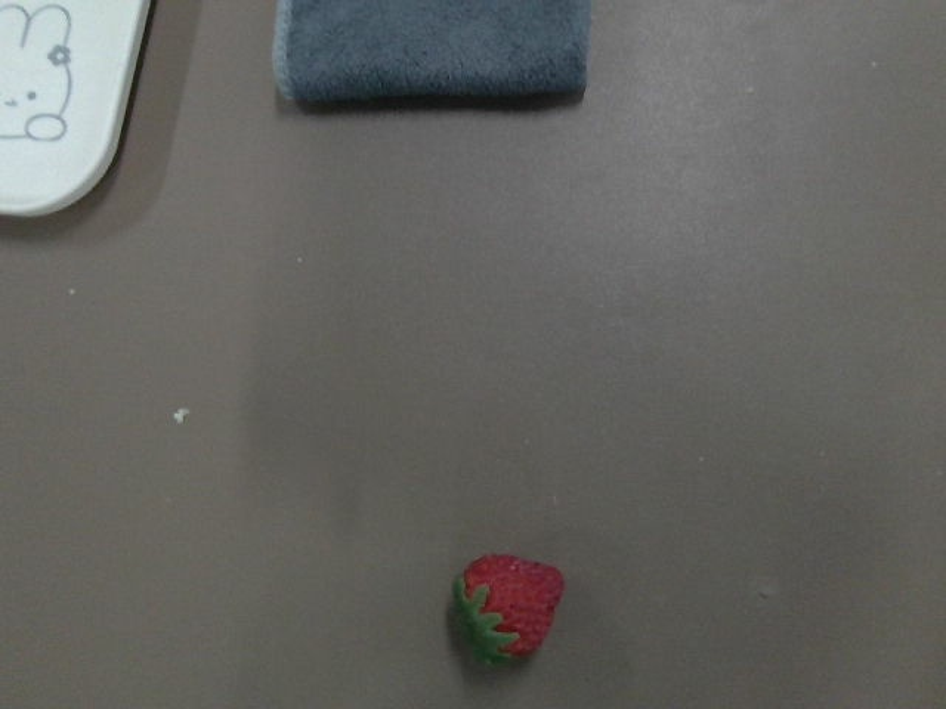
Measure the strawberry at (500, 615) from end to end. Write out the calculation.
Real span ≈ 3.2 cm
Opposite edges: (488, 661), (516, 557)
Span in the image = √((516 - 488)² + (661 - 557)²) = 108 px
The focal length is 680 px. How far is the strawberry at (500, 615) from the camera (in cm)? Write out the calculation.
Distance = focal length · real span / span in the image = 680 · 3.2 / 108 = 20.1 cm
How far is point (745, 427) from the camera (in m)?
0.235
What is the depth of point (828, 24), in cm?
25.9
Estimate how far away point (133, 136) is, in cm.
28.1
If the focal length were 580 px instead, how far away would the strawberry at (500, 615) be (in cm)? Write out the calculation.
Distance = focal length · real span / span in the image = 580 · 3.2 / 108 = 17.2 cm
